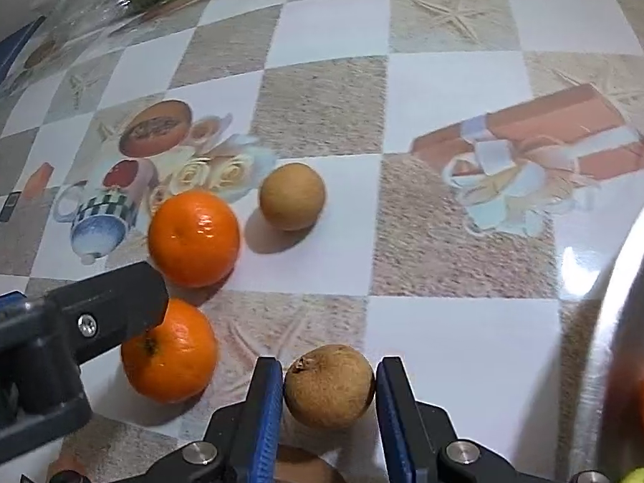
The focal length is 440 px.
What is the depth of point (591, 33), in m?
0.17
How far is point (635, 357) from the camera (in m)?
0.10
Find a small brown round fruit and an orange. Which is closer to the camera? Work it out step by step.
Small brown round fruit: at (327, 380), depth ≈ 11.5 cm
Orange: at (168, 361), depth ≈ 13.8 cm
Compare the depths: 11.5 < 13.8
Answer: small brown round fruit
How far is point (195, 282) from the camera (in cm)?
15.9
